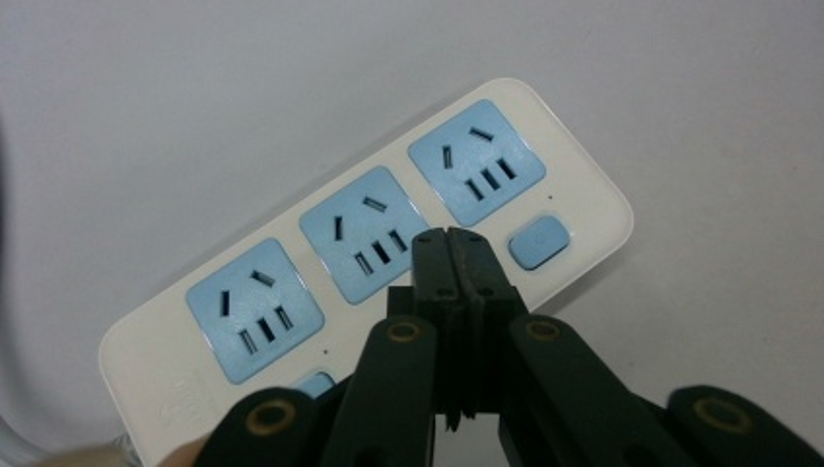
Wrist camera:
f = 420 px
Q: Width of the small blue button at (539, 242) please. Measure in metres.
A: 0.012m
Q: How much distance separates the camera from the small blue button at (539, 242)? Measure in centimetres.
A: 13.0cm
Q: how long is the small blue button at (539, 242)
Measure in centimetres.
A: 1.8cm
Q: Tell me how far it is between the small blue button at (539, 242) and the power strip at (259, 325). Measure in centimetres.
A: 9.0cm
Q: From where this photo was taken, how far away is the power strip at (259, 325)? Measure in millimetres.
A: 129mm
